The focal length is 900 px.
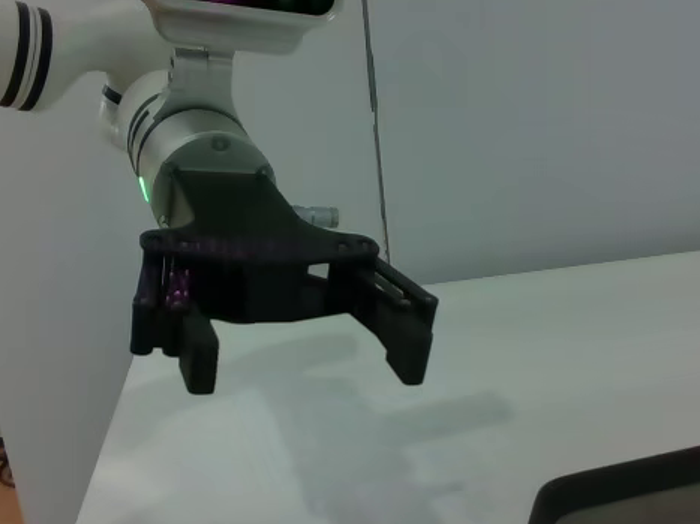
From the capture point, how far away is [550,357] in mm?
648

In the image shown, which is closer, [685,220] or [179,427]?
[179,427]

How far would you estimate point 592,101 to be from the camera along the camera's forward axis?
0.79m

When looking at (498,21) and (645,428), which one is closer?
(645,428)

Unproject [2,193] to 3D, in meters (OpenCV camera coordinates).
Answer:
(-0.300, -0.059, 0.785)

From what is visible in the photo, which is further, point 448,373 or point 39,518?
point 39,518

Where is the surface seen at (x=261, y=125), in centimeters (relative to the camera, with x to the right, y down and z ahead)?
(-7.6, -11.8, 77.9)

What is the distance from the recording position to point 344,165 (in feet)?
2.61

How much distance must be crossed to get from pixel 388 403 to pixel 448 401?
1.57 inches

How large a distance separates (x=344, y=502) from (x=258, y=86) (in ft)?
1.30

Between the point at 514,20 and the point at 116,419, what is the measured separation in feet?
1.49

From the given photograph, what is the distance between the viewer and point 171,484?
534 mm

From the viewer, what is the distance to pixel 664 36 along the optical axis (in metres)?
0.78

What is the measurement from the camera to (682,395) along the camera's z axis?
22.59 inches

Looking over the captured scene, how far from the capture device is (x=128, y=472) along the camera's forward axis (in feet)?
1.81

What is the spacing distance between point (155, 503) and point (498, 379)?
0.25 m

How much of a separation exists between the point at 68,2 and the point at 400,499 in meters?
0.49

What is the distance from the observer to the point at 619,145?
80.4cm

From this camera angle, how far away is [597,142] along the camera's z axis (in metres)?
0.80

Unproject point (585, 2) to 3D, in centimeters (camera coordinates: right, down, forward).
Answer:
(19.4, -21.5, 76.4)

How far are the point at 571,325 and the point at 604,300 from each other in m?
0.06
